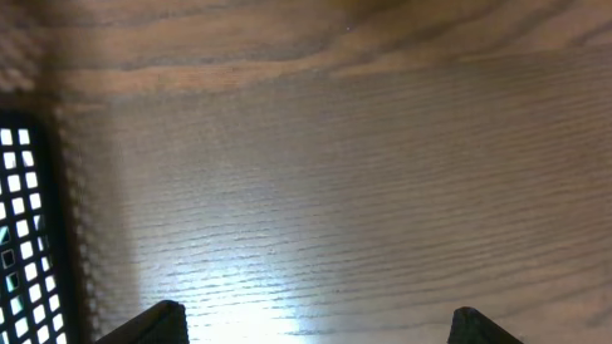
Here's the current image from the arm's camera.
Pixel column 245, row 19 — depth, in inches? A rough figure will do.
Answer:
approx. 10 inches
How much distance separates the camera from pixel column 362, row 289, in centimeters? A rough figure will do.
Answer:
approx. 26 centimeters
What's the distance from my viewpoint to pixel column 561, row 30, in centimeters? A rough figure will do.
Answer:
approx. 24 centimeters
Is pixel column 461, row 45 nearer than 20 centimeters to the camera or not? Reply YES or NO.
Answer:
NO
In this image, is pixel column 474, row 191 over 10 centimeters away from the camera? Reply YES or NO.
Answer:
YES
